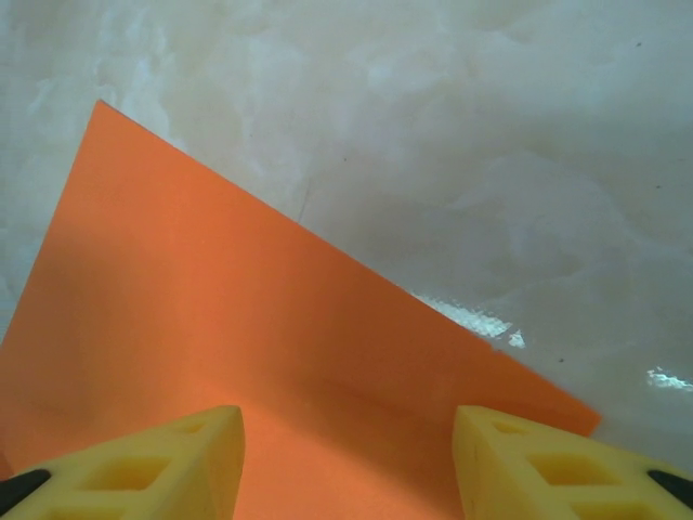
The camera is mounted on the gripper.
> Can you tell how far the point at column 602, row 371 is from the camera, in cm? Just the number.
8.5
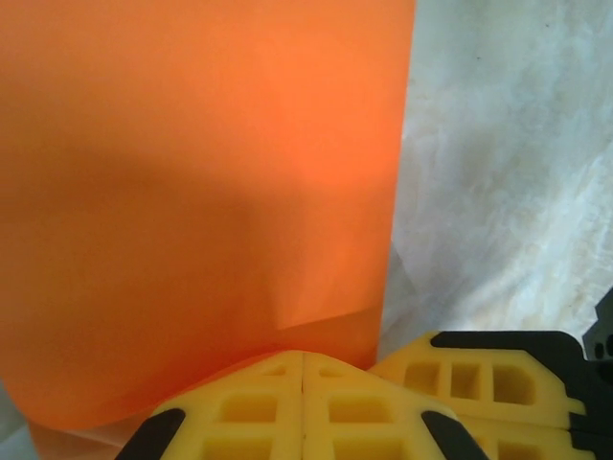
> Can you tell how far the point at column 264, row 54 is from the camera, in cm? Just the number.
7.9
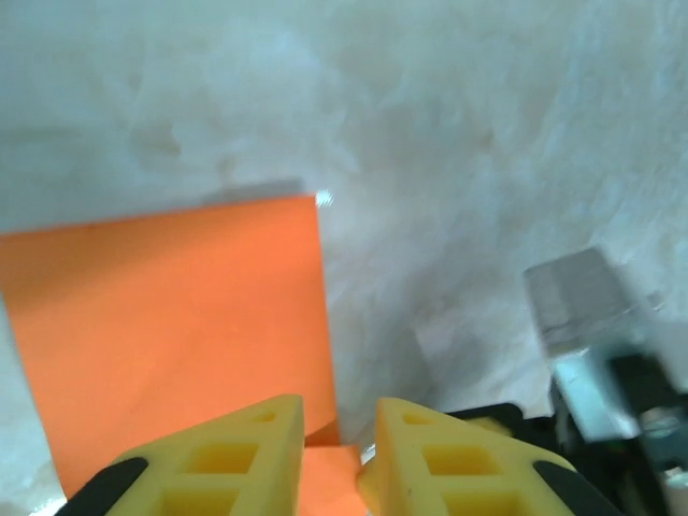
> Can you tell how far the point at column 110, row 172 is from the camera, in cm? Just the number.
12.3
